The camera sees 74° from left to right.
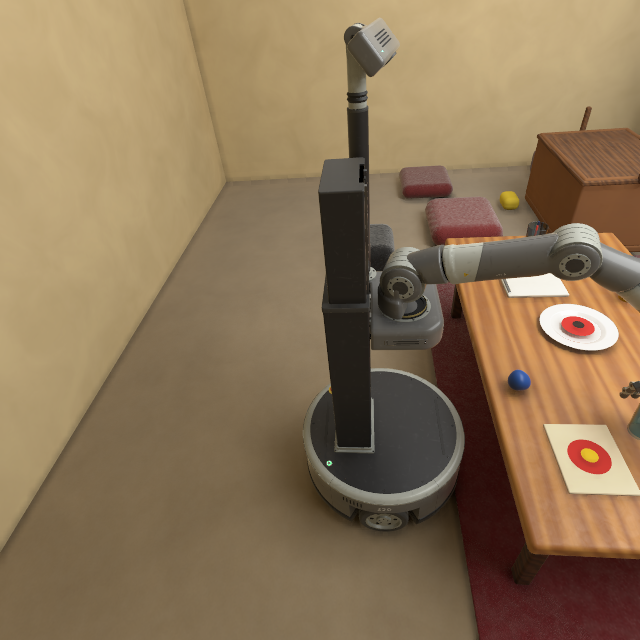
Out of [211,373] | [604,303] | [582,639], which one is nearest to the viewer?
[582,639]

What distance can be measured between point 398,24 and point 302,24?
0.748m

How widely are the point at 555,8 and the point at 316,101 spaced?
190.2 centimetres

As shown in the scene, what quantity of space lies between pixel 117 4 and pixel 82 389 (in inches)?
85.65

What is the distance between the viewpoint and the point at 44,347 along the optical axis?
1.842 m

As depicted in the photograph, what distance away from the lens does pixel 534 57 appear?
3.338 m

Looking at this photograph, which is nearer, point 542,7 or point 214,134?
point 542,7

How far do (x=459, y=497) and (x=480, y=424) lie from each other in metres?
0.360

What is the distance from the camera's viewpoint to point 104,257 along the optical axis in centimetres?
226.8

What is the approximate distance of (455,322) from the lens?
233.2cm

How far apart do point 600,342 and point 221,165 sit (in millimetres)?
3607

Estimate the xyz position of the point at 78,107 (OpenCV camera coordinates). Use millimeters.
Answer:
(-1190, -1047, 2080)

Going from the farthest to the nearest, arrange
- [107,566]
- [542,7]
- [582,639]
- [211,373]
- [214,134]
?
[214,134] > [542,7] > [211,373] > [107,566] > [582,639]

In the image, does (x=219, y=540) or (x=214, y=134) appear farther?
(x=214, y=134)

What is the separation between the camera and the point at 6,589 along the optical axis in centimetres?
150.8

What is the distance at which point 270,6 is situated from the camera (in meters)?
3.262

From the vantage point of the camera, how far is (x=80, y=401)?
6.776 feet

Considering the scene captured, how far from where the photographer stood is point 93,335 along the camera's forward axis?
2169 millimetres

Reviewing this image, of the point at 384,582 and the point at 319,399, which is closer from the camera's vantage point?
the point at 384,582

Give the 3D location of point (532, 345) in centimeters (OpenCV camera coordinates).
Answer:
(77.5, 9.3, 154.1)

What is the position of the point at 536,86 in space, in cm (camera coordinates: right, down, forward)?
(177.7, -191.7, 346.6)

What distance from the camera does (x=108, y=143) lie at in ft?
7.600

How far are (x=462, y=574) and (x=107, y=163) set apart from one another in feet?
8.294
